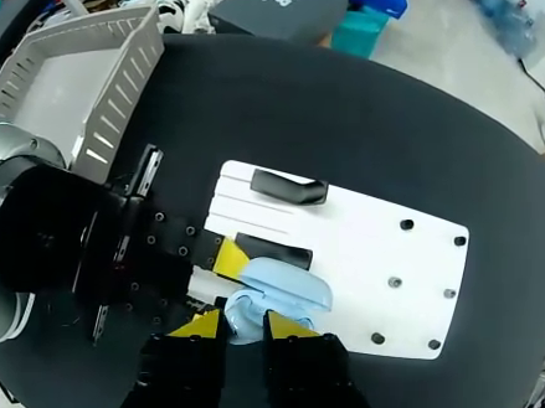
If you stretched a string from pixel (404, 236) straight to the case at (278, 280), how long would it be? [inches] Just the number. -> 7.5
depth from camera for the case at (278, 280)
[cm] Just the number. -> 11.6
